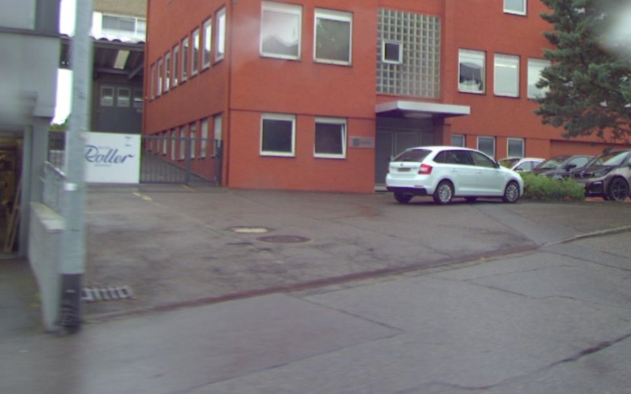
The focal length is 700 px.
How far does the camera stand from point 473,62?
29150 millimetres

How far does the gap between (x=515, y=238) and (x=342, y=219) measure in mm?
3205

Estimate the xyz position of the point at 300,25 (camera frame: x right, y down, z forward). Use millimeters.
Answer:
(-475, -5097, 21333)

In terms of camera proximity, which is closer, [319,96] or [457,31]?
[319,96]

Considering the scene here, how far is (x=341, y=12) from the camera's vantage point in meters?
21.9

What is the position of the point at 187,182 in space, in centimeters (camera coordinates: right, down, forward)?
(-374, -43, 2072)

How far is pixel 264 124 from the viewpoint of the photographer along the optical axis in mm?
25420

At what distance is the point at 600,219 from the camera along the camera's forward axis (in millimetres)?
12195

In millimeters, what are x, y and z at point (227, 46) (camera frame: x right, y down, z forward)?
(-2588, -4280, 20581)

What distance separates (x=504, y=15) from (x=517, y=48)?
4.64ft

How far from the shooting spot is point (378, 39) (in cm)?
2237

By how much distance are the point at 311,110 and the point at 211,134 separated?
3510 mm

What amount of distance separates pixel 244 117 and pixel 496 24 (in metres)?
12.6

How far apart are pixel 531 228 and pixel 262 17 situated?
12599mm

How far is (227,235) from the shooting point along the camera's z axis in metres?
9.60

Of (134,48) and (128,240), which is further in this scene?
(134,48)

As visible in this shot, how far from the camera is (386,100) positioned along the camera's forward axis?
21802mm

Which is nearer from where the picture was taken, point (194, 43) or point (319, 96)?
point (319, 96)

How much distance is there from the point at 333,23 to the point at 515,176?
375 inches

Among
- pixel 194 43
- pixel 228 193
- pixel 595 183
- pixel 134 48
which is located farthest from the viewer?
pixel 134 48

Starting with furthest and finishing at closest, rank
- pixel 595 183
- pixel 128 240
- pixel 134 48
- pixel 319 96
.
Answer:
1. pixel 134 48
2. pixel 319 96
3. pixel 595 183
4. pixel 128 240

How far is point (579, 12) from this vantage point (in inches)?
605

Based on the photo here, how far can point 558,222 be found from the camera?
38.6ft
